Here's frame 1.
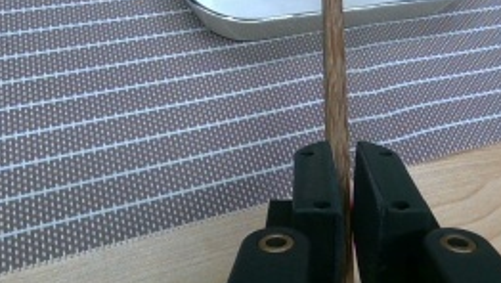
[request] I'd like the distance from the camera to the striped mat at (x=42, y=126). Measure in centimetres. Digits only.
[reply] 16.5
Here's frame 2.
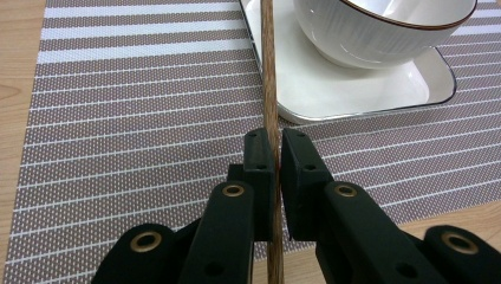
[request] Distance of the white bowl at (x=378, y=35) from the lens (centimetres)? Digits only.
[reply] 14.4
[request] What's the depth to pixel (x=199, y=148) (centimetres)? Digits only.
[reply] 16.2
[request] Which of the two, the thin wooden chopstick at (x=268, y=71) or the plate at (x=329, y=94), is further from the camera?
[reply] plate
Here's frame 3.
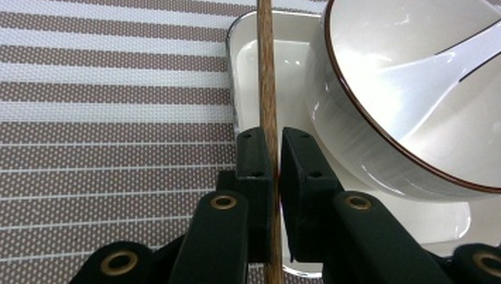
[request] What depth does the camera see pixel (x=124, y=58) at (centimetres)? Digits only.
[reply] 16.9
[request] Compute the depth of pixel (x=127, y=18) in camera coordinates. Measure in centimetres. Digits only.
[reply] 18.0
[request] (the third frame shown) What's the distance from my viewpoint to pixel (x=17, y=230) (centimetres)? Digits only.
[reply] 12.5
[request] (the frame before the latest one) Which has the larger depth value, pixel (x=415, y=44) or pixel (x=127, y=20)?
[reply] pixel (x=127, y=20)
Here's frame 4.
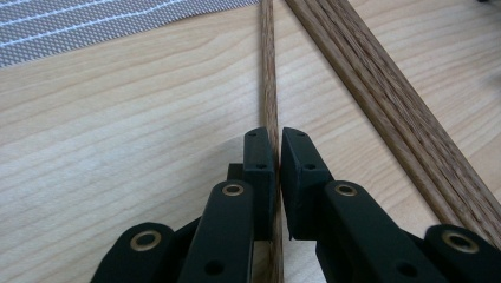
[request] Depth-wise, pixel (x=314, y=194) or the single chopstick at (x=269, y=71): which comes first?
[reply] pixel (x=314, y=194)
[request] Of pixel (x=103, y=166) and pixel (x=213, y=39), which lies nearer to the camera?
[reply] pixel (x=103, y=166)
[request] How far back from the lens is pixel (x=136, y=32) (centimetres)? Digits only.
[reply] 13.2
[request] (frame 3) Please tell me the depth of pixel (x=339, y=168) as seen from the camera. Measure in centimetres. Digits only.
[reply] 17.1
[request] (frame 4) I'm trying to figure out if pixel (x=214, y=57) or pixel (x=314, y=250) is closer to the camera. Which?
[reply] pixel (x=314, y=250)
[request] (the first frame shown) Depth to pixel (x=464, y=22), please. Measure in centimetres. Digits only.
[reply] 20.6
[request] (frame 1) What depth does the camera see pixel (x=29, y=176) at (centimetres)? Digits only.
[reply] 15.5
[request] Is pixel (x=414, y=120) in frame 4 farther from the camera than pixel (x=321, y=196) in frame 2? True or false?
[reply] True.
